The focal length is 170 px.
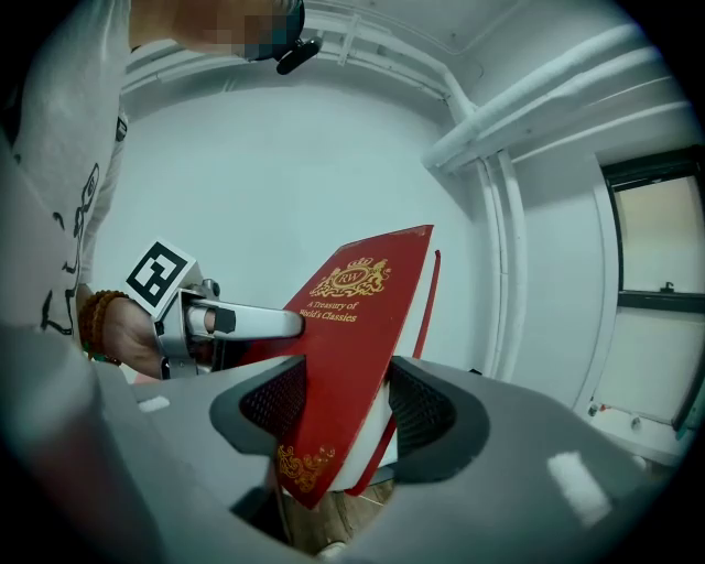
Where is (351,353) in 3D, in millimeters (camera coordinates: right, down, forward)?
(1, 47, 99)

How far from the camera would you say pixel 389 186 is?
1055mm

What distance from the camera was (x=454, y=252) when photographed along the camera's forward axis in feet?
4.063

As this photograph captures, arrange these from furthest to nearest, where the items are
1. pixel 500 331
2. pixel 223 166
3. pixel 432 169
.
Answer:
pixel 432 169
pixel 500 331
pixel 223 166

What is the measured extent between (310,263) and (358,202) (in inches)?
19.35

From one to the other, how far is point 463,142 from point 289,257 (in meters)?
1.336

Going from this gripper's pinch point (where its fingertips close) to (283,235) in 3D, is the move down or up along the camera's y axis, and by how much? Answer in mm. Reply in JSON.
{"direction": "up", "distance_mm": 297}

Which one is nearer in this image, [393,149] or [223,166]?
[223,166]

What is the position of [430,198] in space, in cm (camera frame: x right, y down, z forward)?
(61.8, -62.1, 115.5)

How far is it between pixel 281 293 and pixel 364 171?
937mm

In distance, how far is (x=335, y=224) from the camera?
96.5 cm

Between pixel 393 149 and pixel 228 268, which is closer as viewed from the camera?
pixel 228 268

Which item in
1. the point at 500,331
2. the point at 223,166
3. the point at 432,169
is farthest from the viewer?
the point at 432,169

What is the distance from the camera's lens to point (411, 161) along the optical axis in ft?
3.608

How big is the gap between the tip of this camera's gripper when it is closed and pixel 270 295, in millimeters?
890

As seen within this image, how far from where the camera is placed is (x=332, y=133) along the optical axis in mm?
924

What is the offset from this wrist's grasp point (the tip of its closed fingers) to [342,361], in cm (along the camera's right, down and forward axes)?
(0.2, -0.1, -0.9)

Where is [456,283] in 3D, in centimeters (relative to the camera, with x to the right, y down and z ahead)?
(88.5, 4.1, 125.9)

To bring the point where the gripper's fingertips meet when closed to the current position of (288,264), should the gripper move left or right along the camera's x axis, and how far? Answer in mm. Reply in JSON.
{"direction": "left", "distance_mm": 342}

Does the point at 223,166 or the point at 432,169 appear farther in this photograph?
the point at 432,169

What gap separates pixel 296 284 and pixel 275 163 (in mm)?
747

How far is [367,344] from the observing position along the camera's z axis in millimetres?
100

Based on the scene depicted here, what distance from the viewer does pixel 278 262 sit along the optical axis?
2.900 feet

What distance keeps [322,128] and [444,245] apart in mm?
1239

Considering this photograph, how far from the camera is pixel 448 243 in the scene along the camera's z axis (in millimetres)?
1219

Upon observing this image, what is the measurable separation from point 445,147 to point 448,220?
0.568 meters

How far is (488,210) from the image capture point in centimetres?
97.8
